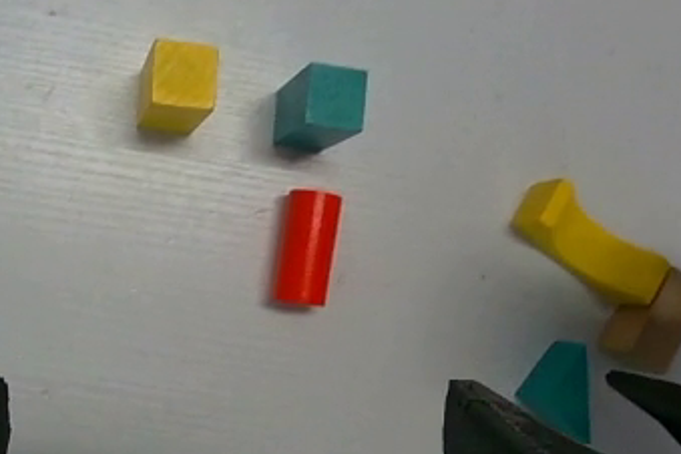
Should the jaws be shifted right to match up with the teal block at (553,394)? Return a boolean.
true
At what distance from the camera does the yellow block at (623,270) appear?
approx. 38.8 cm
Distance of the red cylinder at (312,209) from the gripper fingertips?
approx. 20.6 cm
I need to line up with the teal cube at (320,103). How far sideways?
right: 3.2 cm
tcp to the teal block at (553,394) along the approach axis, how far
approx. 12.9 cm
